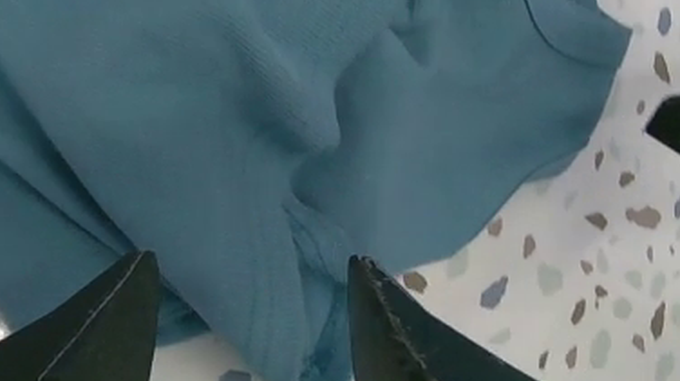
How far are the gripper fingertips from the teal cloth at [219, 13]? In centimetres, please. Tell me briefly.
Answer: Something like 8.5 centimeters.
